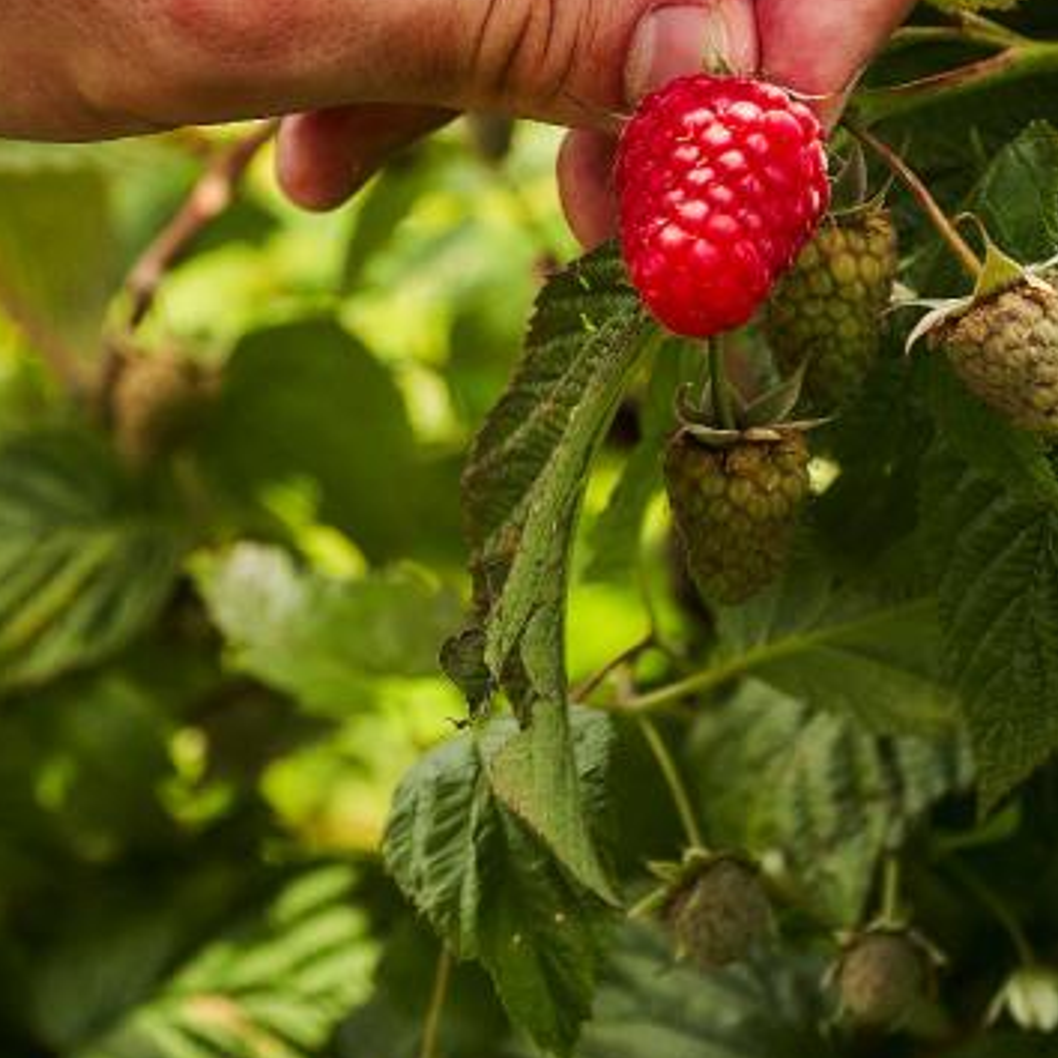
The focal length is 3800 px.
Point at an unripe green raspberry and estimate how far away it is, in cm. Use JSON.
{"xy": [835, 303], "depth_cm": 37.9}
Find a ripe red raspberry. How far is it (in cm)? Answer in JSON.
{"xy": [715, 198], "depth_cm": 36.7}
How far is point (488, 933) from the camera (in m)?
0.42
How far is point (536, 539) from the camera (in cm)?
37.0
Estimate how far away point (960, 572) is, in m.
0.40
